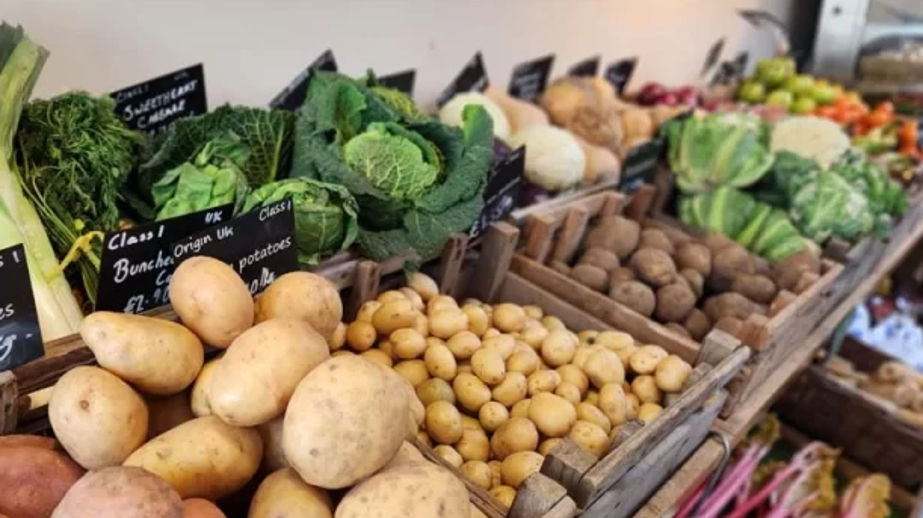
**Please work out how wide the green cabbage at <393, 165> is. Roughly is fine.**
25cm

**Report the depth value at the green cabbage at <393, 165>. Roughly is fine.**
114cm

